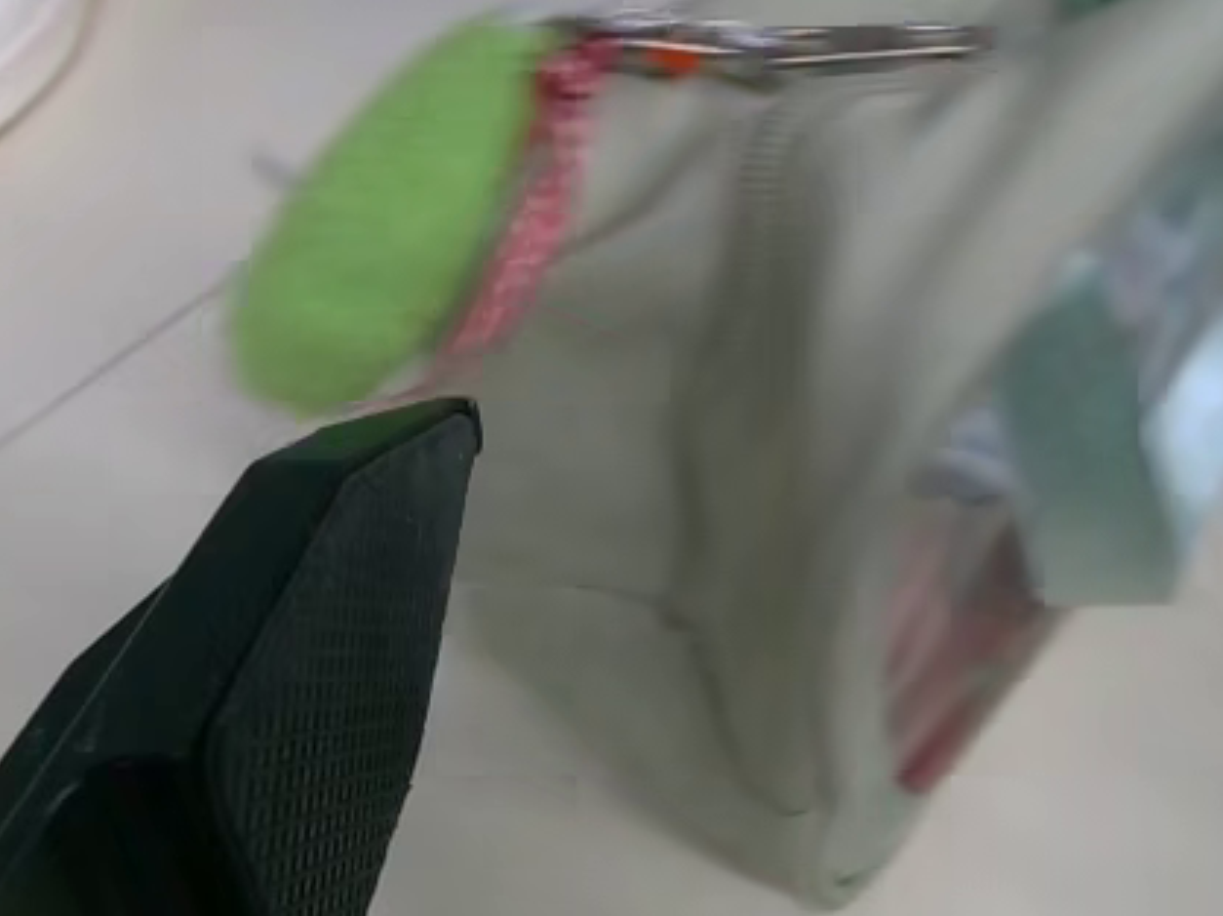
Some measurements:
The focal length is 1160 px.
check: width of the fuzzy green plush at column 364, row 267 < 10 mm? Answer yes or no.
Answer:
no
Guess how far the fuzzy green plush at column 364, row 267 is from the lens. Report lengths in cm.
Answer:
The z-distance from the camera to the fuzzy green plush at column 364, row 267 is 14.2 cm.
